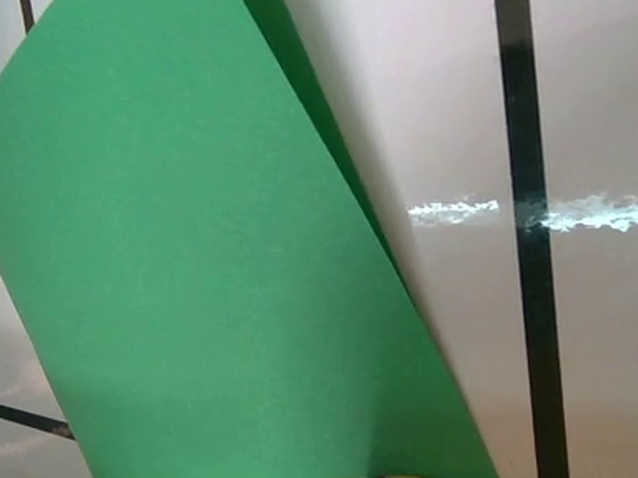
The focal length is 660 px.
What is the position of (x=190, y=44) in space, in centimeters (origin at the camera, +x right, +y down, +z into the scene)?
(-1.7, -2.7, 9.3)

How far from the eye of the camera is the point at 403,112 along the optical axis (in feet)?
0.265

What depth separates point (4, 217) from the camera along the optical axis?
0.136 metres

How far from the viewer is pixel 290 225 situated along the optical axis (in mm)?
90

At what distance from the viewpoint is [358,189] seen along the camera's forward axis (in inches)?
3.42

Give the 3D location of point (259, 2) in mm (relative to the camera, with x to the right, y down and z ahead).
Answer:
(-8, -33, 93)

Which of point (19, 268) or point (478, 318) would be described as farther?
point (19, 268)

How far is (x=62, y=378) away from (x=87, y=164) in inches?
1.98

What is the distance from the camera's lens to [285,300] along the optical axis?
9.3 cm

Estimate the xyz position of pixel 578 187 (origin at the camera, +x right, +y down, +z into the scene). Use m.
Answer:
(0.027, -0.005, 0.068)

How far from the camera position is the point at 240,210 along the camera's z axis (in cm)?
9.5

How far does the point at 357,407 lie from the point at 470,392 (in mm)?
17

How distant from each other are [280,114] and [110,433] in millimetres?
80

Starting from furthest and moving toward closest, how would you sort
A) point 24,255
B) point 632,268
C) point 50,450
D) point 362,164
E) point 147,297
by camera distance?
point 50,450 → point 24,255 → point 147,297 → point 362,164 → point 632,268

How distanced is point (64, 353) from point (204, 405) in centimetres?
4.1

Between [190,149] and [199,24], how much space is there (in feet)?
0.057

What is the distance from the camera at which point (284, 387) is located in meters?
0.097

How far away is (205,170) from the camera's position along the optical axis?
3.83 inches

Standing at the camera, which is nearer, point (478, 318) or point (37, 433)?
point (478, 318)

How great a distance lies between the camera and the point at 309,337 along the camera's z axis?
92mm

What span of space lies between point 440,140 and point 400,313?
0.022 metres

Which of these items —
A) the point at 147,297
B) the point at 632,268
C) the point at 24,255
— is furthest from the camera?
the point at 24,255
